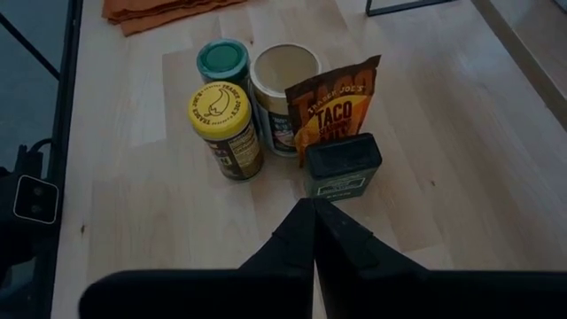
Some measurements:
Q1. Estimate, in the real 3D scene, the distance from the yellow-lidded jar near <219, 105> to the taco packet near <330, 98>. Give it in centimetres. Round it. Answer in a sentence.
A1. The distance is about 9 centimetres.

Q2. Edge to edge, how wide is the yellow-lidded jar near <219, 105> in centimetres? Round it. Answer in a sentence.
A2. I'd put it at 4 centimetres.

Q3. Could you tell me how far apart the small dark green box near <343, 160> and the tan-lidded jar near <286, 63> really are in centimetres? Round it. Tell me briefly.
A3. Straight line: 9 centimetres.

